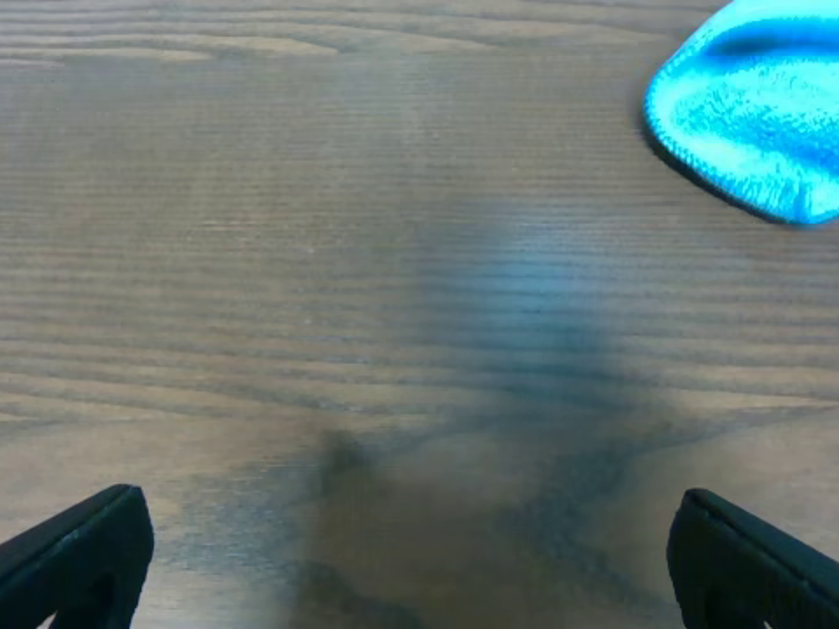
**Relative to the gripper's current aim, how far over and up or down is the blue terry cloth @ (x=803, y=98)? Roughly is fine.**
0.15m right; 0.05m up

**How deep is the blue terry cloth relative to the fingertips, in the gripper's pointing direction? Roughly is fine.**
approximately 0.16m

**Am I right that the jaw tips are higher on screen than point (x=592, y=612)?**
yes

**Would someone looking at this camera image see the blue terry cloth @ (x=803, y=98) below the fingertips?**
no

